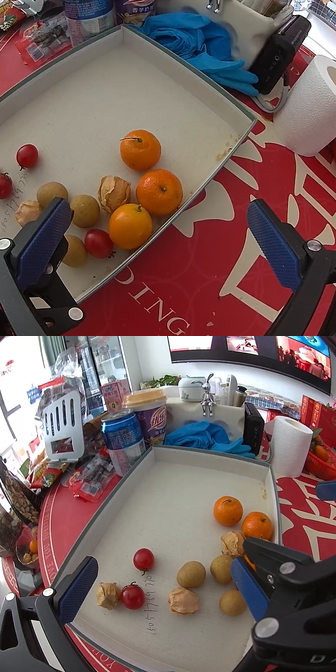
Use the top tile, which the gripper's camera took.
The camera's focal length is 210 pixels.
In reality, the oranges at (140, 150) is 4 cm wide.
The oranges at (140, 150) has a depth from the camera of 17 cm.
